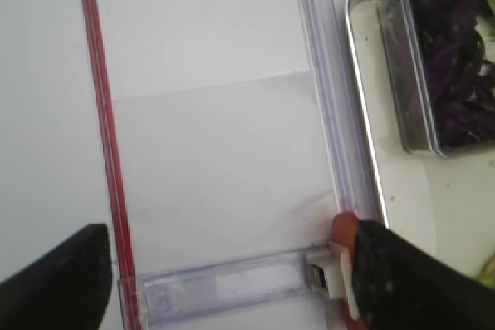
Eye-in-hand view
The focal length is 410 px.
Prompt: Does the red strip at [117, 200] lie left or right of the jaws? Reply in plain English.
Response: Left, no doubt.

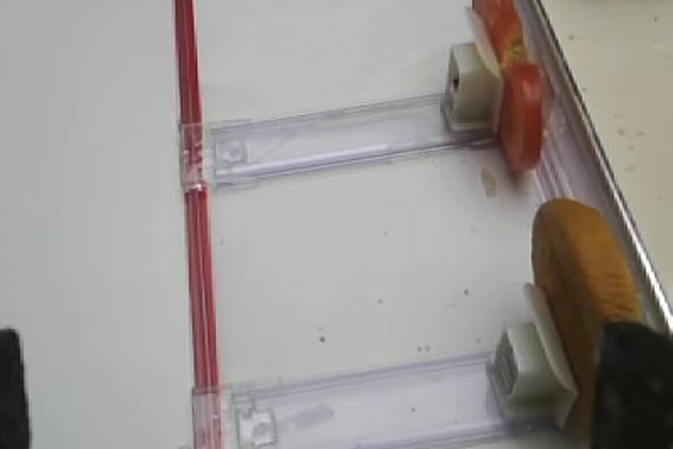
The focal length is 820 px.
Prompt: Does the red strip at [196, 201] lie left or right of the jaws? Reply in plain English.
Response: Left, no doubt.

